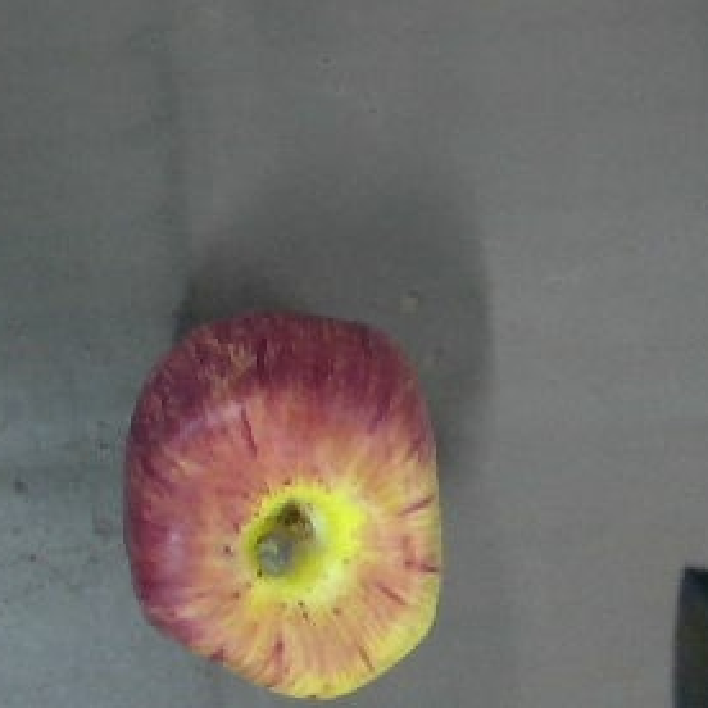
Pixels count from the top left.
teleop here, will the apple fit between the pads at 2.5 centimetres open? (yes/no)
no

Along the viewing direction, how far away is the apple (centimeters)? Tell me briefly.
The camera is 21.7 centimetres from the apple.

